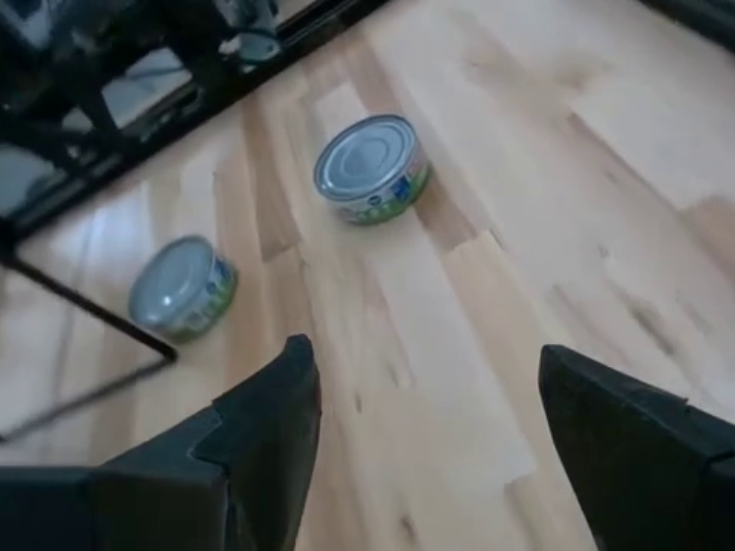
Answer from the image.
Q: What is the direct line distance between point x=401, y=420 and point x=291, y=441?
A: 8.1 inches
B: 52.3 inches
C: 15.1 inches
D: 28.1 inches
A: A
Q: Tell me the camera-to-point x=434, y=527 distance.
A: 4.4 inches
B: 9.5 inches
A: B
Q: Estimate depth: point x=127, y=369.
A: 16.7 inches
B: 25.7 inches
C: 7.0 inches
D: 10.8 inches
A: A
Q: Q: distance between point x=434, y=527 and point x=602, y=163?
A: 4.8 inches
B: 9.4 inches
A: B
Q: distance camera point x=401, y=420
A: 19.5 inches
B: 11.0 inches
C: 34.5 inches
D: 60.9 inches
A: B
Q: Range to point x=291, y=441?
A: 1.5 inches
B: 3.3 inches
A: B
